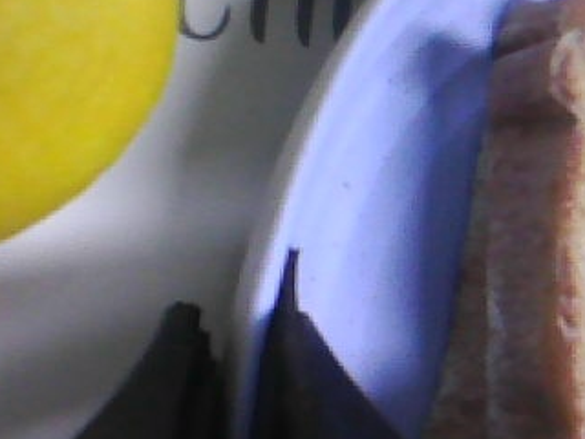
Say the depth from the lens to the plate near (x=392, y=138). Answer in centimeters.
It's about 17.7cm away.
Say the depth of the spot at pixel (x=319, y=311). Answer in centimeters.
It's about 16.5cm away.
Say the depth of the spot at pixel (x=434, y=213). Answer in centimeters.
It's about 18.4cm away.
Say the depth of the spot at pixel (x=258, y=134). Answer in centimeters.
It's about 16.7cm away.
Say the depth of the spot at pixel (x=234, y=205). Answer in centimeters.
It's about 16.2cm away.
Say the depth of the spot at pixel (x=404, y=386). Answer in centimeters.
It's about 17.7cm away.
